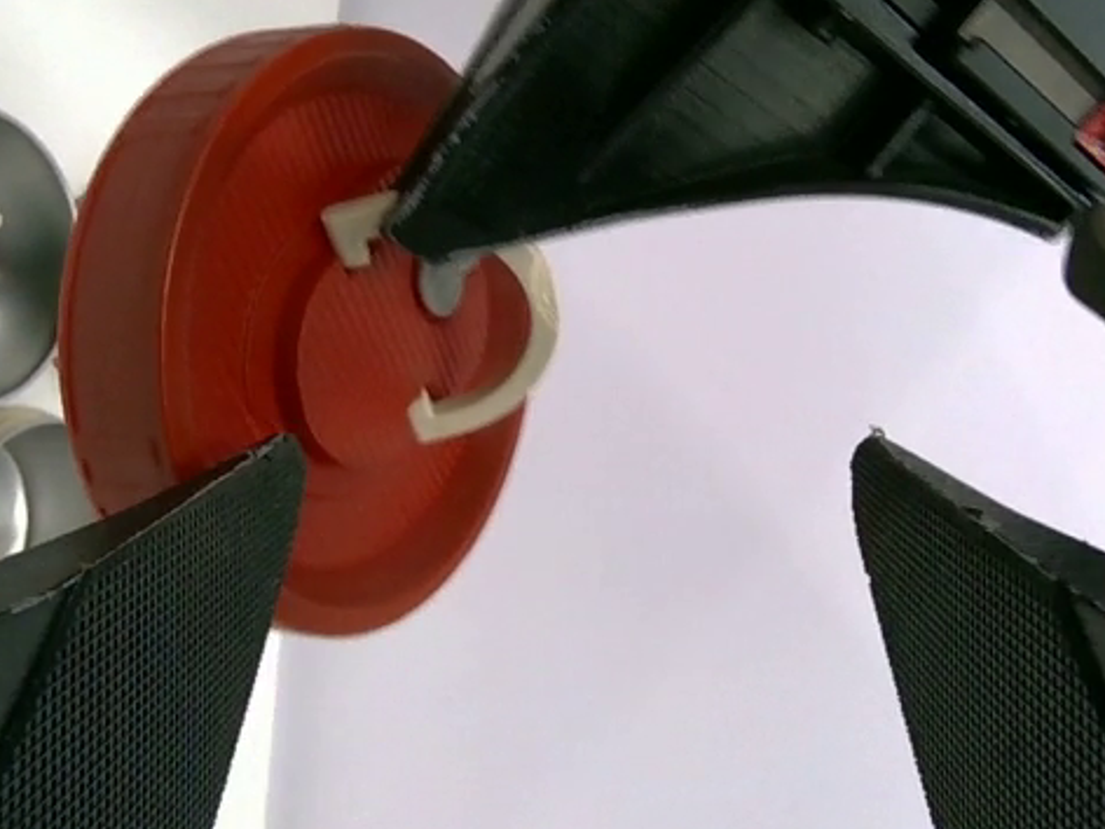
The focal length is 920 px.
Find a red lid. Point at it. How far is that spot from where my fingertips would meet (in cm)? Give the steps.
Where the fingertips would meet: pixel (568, 443), depth ≈ 14.9 cm
Red lid: pixel (221, 329), depth ≈ 14.4 cm
Forward = object depth - fingertip depth = 14.4 - 14.9 = -0.5 cm
Right of the fingertips ≈ -5.5 cm
Down from the fingertips ≈ -1.9 cm
Total distance = √(forward² + right² + down²) = √((-0.5)² + (-5.5)² + (-1.9)²) = 5.8 cm
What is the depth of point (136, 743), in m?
0.094
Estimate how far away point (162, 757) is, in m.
0.099
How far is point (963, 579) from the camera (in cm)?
10.3
